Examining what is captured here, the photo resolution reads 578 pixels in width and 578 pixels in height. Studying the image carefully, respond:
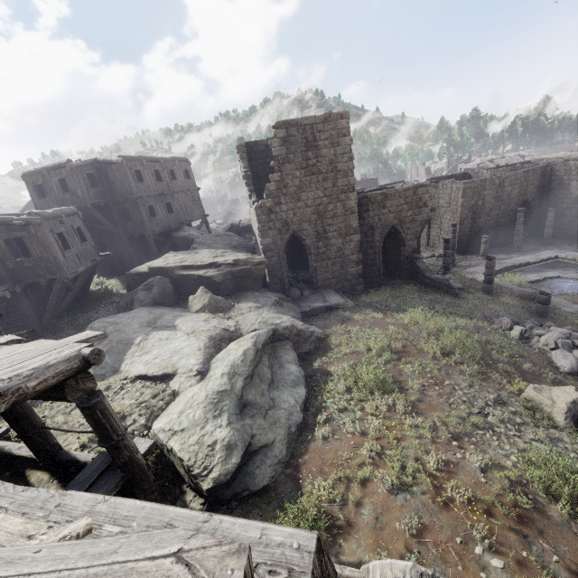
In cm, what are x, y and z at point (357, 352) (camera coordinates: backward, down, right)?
(-1154, 254, 272)

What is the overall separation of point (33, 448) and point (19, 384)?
11.1 ft

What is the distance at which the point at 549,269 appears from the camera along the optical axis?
22.7m

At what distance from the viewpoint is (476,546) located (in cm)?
482

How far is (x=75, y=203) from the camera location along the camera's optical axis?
2088cm

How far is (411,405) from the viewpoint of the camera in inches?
324

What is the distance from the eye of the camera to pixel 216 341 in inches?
412

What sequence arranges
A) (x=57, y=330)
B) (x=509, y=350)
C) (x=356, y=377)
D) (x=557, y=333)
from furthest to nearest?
(x=57, y=330) → (x=557, y=333) → (x=509, y=350) → (x=356, y=377)

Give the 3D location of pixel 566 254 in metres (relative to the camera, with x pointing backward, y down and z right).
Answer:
(-23.62, -2.84, 22.70)

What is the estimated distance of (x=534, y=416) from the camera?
26.2 feet

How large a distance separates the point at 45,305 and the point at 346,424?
649 inches

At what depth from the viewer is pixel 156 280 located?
1489 cm

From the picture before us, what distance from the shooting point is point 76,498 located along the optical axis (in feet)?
6.29

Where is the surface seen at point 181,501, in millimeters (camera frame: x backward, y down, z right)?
(-6258, 4605, -2317)

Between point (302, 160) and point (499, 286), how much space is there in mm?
16119

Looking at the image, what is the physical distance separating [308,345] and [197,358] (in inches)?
197

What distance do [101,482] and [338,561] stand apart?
4521 millimetres

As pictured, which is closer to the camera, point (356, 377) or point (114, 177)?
point (356, 377)

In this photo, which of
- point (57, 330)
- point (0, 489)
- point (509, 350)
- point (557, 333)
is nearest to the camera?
point (0, 489)

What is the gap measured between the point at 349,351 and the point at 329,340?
121cm

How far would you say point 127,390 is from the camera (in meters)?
8.77

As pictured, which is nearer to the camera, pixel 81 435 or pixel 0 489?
pixel 0 489

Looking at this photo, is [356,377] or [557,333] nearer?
[356,377]
